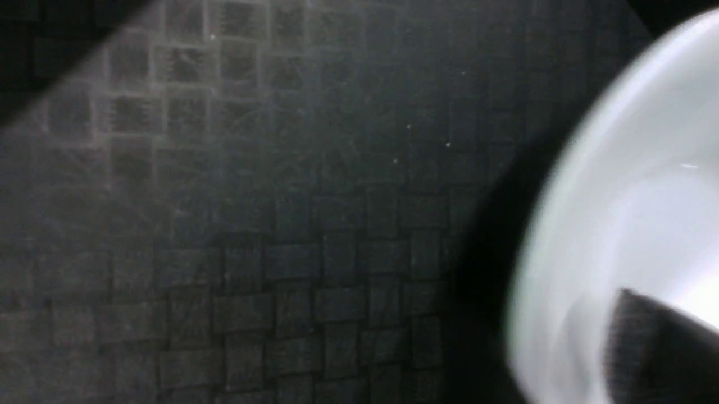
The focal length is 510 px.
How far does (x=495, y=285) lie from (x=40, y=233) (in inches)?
4.12

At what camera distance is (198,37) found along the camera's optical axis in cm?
10.9

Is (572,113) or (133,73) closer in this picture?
(133,73)

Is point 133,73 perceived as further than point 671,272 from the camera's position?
No

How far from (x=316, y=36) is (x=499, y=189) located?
6.0cm

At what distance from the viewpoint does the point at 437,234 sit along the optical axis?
5.03 inches

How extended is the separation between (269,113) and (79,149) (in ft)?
0.13

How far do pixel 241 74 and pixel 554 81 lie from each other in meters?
0.08

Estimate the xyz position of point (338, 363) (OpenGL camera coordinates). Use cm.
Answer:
(-0.5, -3.7, -12.0)

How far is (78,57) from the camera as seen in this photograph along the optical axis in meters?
0.10

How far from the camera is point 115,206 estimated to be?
10.5 centimetres

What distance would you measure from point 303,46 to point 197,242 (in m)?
0.05

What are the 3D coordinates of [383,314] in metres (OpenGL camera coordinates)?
(0.005, -0.026, -0.123)

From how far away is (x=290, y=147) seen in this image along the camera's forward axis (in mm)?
116

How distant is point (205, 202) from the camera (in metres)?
0.11

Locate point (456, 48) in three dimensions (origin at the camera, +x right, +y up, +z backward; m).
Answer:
(0.024, 0.041, -0.129)

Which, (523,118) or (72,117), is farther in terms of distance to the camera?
(523,118)

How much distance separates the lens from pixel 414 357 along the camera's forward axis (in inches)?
4.97

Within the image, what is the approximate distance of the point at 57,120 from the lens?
0.332 ft

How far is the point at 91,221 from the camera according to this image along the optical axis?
103 millimetres

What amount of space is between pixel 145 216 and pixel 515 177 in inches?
3.58
